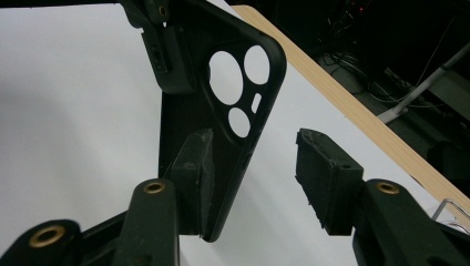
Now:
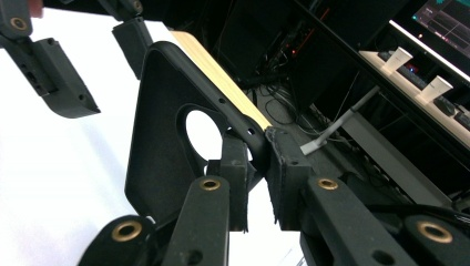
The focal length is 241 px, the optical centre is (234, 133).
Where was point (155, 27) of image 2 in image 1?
[216, 4]
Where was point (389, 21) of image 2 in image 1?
out of view
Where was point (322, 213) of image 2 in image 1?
on the gripper
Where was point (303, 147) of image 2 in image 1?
[378, 117]
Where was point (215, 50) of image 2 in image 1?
[272, 22]
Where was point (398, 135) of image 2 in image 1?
out of view
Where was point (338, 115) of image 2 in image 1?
[423, 77]
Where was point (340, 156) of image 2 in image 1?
[426, 125]
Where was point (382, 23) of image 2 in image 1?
out of view
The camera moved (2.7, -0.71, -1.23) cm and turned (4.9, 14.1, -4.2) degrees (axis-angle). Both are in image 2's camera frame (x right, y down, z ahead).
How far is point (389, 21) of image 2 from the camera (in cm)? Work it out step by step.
In image 1: out of view, so can't triangulate
Depth ~ 128.9 cm
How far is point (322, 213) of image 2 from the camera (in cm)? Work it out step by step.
In image 1: it moves with the camera, so can't triangulate
Depth ~ 6.1 cm
